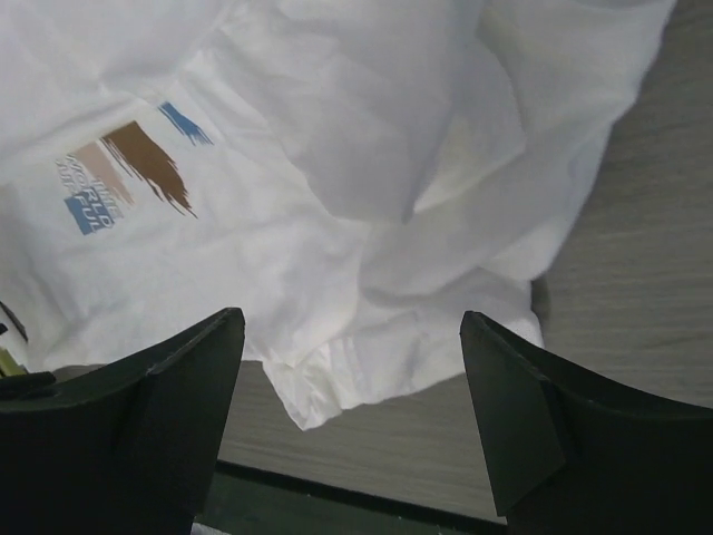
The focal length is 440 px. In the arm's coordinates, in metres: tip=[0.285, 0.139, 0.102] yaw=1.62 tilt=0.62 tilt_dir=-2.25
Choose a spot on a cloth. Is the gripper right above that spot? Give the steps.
Cloth: at (295, 164)
Where the gripper would land: (432, 234)
Error right in the picture ≈ -0.076 m
Error up in the picture ≈ 0.028 m
Picture right, in the arm's axes = (cos(yaw), sin(yaw)) = (cos(1.62), sin(1.62)) = (-0.049, 0.999)
Picture up, in the arm's axes = (-sin(yaw), cos(yaw)) = (-0.999, -0.049)
Move = error right * picture right + error up * picture up = -0.076 * (-0.049, 0.999) + 0.028 * (-0.999, -0.049) = (-0.024, -0.077) m
New position = tip + move = (0.285, 0.139) + (-0.024, -0.077) = (0.261, 0.062) m
Length of the move = sqrt((-0.024)^2 + (-0.077)^2) = 0.081 m
Lined up (within 0.02 m)? 0.081 >= 0.02, so no
